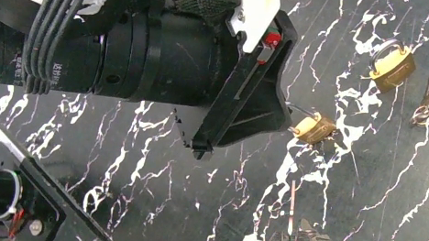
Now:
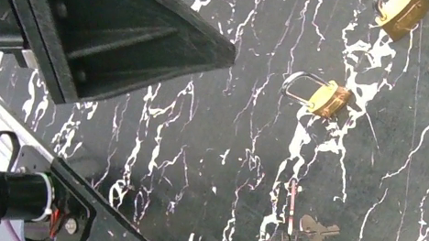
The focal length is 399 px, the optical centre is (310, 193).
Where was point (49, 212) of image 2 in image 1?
[12, 211]
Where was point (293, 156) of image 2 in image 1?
[279, 182]
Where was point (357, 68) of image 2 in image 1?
[347, 111]
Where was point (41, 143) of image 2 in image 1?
[13, 141]
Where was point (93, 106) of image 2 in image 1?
[79, 112]
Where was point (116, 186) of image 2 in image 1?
[93, 192]
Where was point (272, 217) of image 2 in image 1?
[253, 237]
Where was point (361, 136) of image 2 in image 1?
[344, 171]
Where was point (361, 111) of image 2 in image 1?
[347, 149]
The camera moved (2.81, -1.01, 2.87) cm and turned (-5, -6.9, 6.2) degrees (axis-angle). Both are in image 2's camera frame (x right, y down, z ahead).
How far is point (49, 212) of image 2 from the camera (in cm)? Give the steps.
In image 1: (12, 211)
Lens distortion: too large to triangulate
Depth by eye: about 51.6 cm
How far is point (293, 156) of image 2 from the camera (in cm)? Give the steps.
In image 1: (279, 182)
Lens distortion: small
Corrected for the turn = (279, 182) rotated by (5, 6.9, -6.2) degrees = (324, 148)
Shift in x = 324 - 293 = 31 px
Pixels from centre = 324 - 310 = 14 px
Depth = (focal length * move right - pixels from centre * move ahead) / shift = (399 * 2.81 - 14 * 2.87) / 31 = (1121.19 - 40.18) / 31 = 1081.01 / 31 = 34.9 cm
